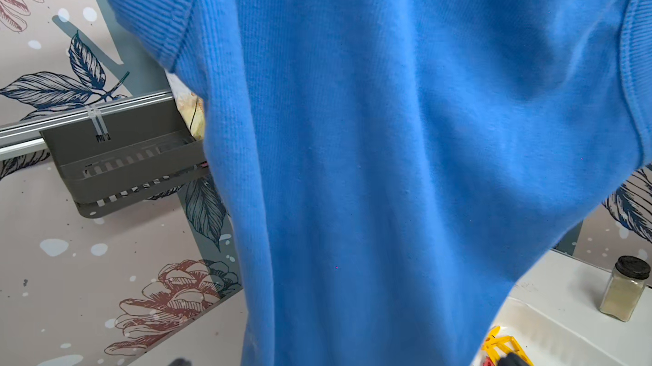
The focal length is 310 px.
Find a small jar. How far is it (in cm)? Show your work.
Location: (623, 291)
Edges: (612, 316), (637, 258)
Span in the image = sqrt((637 - 612)^2 + (316 - 258)^2) = 63 px
Actual span ≈ 10.9 cm
Distance from the camera = focal length * actual span / span in the image = 310 * 10.9 / 63 = 53.6 cm
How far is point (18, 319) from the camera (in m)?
0.495
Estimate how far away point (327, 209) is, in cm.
16.6
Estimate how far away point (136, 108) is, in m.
0.469
